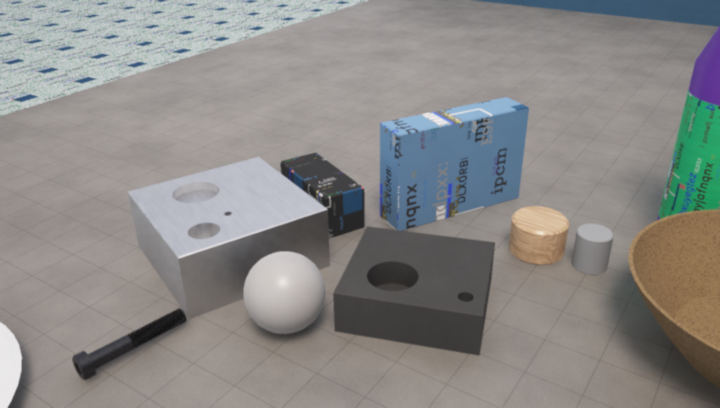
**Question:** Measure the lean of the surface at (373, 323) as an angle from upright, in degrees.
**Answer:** 0°

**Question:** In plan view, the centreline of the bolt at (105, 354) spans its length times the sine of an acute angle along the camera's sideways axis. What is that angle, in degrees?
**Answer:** 46°

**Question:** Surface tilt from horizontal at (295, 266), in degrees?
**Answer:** 24°

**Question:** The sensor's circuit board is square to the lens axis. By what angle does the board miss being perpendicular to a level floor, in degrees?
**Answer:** 29°

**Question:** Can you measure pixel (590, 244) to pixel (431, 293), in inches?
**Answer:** 4 in

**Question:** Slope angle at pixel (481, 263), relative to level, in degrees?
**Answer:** 0°

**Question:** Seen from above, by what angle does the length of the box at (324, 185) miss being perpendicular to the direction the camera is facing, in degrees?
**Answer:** 59°

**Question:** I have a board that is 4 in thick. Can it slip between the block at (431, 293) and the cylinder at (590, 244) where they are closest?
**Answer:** no

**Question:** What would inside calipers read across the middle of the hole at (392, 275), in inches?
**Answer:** 1 in

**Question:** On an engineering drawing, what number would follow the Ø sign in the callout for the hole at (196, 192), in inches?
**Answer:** 1 in

